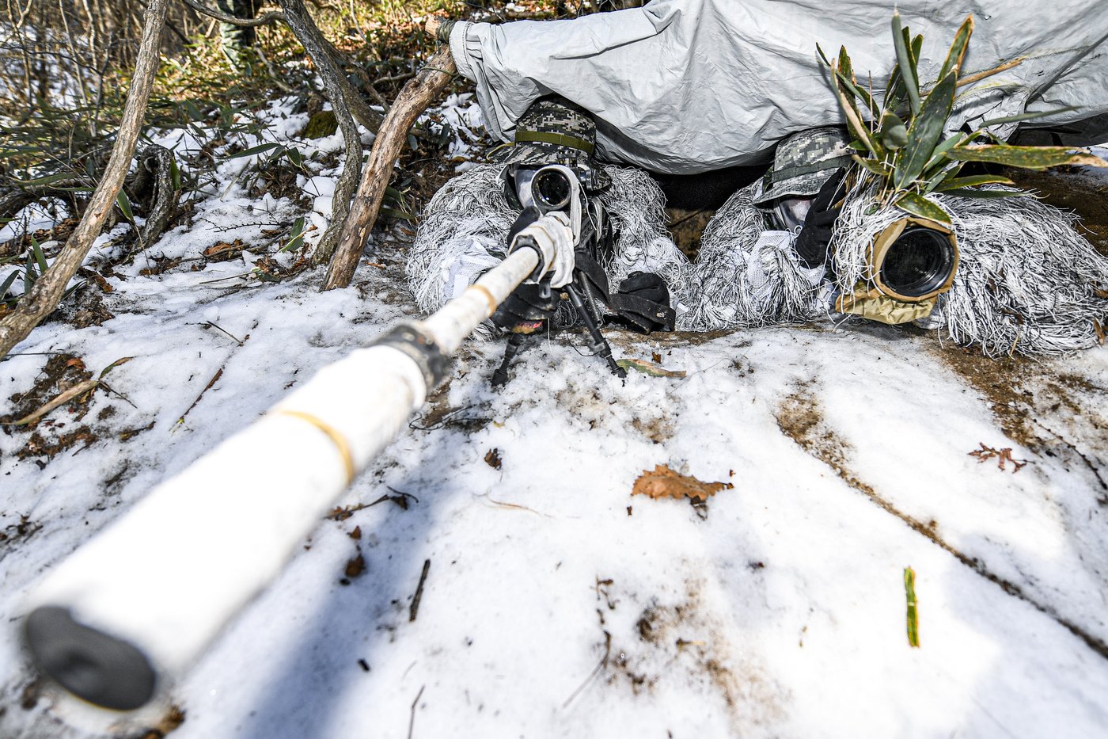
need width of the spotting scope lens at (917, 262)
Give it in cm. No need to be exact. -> 9cm
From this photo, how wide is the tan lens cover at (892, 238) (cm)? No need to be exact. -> 12cm
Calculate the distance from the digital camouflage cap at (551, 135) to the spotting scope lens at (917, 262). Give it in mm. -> 613mm
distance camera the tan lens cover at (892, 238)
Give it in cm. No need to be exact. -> 79cm
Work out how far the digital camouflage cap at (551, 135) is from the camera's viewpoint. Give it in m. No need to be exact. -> 1.01m
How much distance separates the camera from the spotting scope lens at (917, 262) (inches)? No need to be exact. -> 32in
